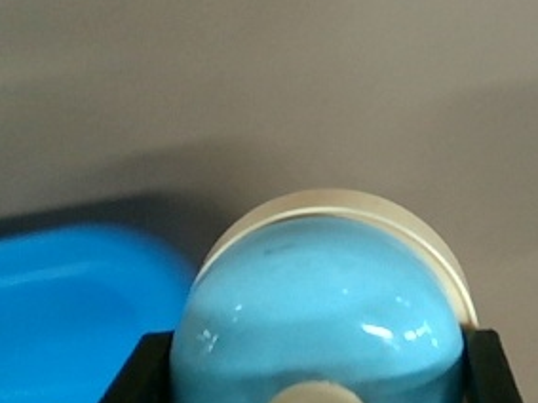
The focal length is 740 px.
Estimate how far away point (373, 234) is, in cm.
13.9
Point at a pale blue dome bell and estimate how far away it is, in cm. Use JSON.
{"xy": [318, 343], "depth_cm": 12.4}
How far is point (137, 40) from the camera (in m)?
0.240
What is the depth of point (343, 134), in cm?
25.4
